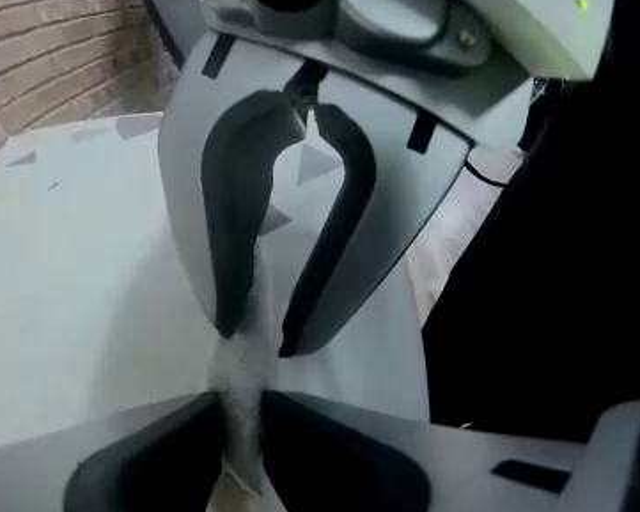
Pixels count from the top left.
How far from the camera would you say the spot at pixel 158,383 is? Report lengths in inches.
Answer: The depth is 3.8in.
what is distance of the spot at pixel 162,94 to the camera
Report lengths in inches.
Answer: That's 29.9in.
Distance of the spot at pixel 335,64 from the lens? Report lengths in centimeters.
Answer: About 8.4cm.
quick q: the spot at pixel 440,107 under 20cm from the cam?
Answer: yes
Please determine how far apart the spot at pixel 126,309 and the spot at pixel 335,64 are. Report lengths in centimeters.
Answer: Estimated: 15.0cm.
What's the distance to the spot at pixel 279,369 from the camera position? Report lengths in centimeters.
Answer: Its depth is about 11.4cm.
